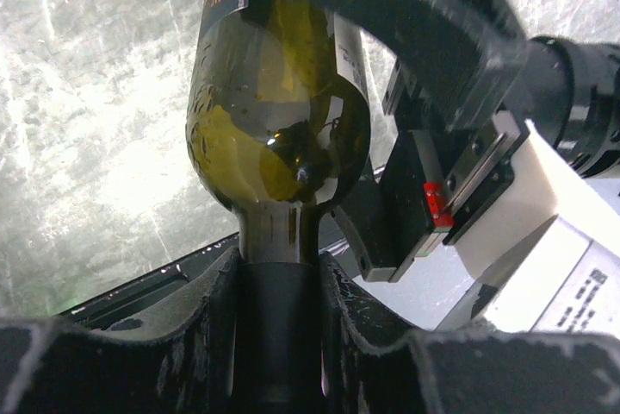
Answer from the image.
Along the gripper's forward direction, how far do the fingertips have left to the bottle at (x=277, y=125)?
18 mm
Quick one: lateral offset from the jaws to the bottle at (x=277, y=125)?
left by 1 mm
